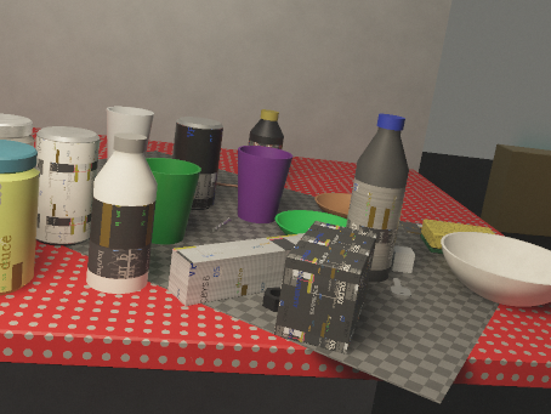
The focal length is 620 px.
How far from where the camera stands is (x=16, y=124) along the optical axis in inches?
24.48

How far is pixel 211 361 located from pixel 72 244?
242 mm

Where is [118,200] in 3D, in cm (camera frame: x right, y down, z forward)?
(-14.4, -0.6, 57.1)

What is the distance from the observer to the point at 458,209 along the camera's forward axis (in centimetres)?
108.0

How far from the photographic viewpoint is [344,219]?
850 mm

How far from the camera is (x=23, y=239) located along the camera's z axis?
1.836 ft

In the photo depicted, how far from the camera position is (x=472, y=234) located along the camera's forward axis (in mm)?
792

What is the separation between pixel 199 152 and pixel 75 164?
0.213m

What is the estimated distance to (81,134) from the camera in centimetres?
67.7

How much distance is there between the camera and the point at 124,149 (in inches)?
22.50

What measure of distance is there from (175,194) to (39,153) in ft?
0.498

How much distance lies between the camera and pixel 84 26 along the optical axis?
1.179 m

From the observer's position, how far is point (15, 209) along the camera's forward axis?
1.778 ft

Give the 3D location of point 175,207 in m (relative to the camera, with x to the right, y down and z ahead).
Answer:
(-0.115, -0.001, 0.717)

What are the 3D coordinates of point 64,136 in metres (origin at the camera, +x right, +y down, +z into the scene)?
(-0.223, -0.075, 0.655)

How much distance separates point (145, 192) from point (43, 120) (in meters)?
0.747
